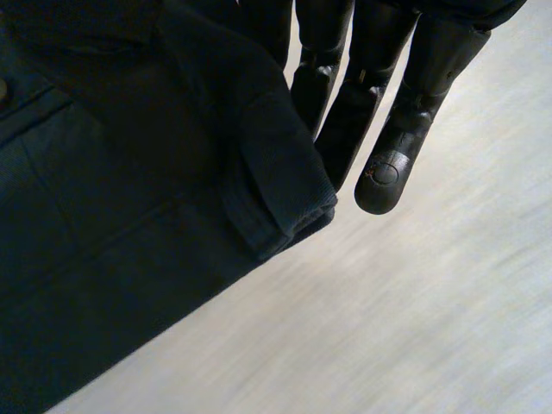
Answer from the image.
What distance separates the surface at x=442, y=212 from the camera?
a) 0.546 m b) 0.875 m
a)
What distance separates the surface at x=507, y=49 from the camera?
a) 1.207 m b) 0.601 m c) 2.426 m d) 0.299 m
b)
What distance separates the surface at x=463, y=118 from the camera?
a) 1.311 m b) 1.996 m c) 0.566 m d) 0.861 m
c)
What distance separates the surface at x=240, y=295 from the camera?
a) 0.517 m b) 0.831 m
a)
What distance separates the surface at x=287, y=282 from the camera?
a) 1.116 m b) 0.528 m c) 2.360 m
b)
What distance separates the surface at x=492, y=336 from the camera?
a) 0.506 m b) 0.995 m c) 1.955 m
a)
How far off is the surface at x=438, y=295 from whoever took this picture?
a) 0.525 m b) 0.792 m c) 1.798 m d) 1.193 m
a)
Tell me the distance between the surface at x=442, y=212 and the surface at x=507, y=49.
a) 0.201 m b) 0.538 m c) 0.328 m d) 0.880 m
c)
